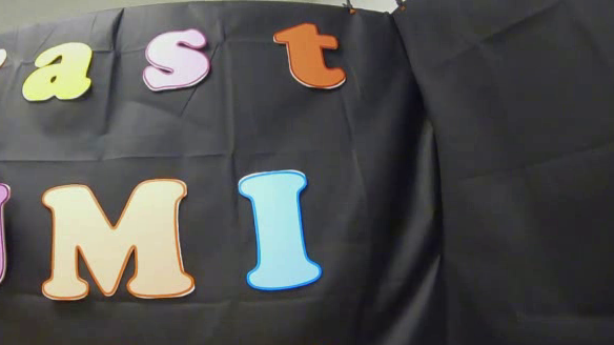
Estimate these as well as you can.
What's the depth of pixel column 121, row 16 in this frame? Round it.
roughly 85 cm
How far from the camera would you say pixel column 385, row 310 is? Round it.
roughly 75 cm
For this image, determine the depth of pixel column 24, row 264. Round it.
roughly 53 cm
